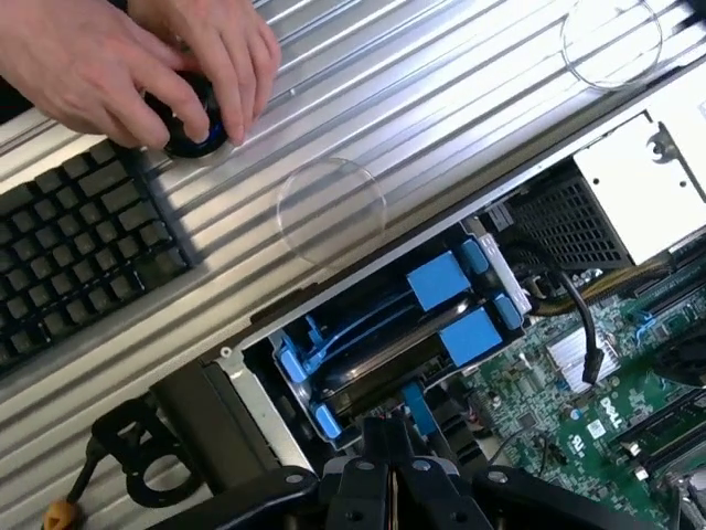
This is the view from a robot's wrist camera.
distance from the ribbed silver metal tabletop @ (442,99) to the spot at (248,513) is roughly 14.6 inches
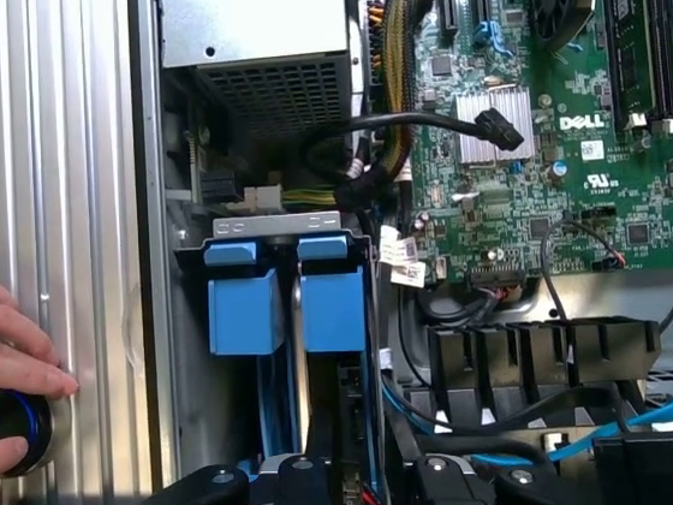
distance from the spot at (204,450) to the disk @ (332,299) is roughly 3.3 inches
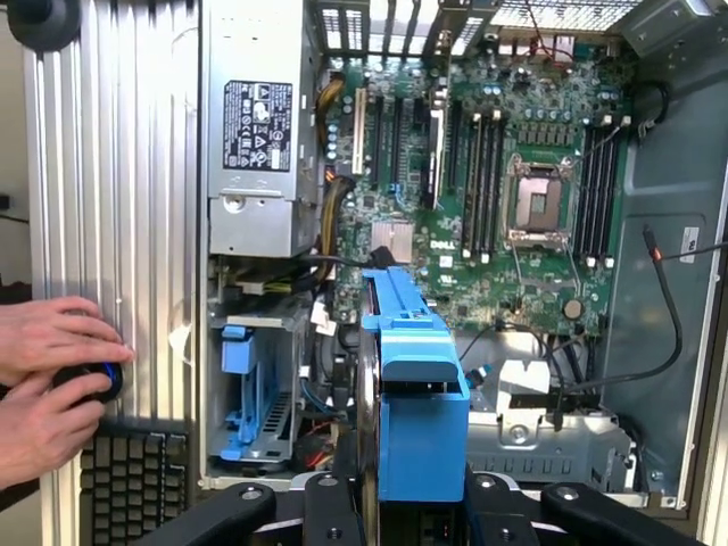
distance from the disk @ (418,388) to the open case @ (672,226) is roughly 16.2 inches
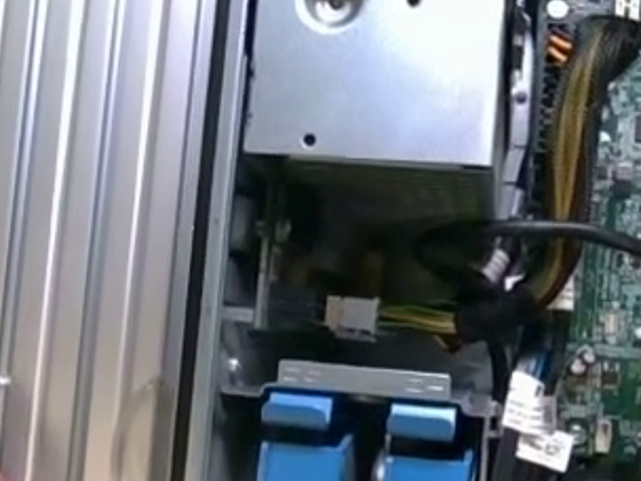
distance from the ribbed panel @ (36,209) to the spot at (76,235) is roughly 1.0 inches
